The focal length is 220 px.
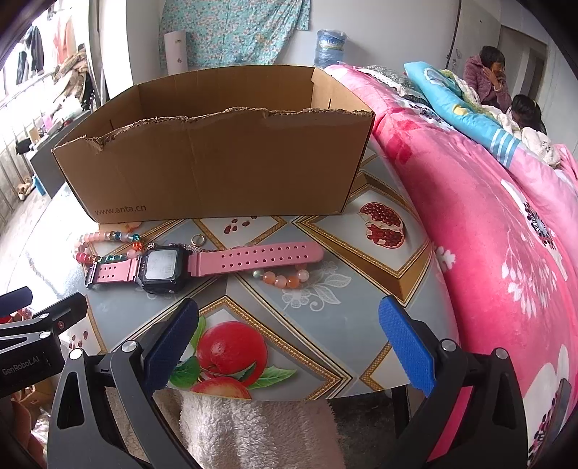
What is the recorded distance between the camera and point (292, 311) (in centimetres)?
16.1

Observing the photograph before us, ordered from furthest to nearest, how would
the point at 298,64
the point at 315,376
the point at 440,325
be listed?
the point at 298,64
the point at 440,325
the point at 315,376

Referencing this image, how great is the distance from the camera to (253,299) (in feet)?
0.541

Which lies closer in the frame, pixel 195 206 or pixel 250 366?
pixel 250 366

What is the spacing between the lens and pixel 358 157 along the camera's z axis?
168 millimetres

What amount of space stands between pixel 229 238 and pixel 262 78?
0.257 m

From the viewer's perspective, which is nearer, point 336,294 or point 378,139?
point 336,294

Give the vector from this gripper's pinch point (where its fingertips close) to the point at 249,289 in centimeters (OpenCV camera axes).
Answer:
(-3.0, 0.4, 4.1)

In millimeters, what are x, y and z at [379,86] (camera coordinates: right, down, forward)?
(286, -472, 525)

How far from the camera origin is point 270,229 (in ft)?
0.687

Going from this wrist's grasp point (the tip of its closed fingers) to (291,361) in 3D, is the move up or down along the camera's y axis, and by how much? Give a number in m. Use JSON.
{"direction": "down", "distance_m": 0.049}

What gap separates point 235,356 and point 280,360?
1.23 inches

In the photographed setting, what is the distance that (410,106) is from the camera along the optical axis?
1.527 feet

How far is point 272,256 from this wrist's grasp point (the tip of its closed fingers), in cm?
5.3

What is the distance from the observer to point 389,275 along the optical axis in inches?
7.22

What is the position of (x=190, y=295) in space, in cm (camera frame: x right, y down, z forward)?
(-7.7, 4.6, 16.2)

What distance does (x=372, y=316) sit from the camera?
16.0 centimetres

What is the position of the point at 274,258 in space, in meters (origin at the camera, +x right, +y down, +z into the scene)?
(-0.010, 0.016, 0.175)

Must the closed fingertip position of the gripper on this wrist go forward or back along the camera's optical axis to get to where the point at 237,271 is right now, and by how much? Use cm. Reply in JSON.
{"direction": "forward", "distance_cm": 4.0}

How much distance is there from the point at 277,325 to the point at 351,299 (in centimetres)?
6.2

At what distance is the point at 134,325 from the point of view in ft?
0.454

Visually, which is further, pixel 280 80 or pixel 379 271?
pixel 280 80

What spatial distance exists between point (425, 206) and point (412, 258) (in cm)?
13.2

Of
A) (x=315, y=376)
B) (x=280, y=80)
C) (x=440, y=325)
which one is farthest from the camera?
(x=280, y=80)

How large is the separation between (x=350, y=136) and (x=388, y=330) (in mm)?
135

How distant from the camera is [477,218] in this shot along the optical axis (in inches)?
8.04

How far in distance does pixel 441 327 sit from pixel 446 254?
4.67 inches
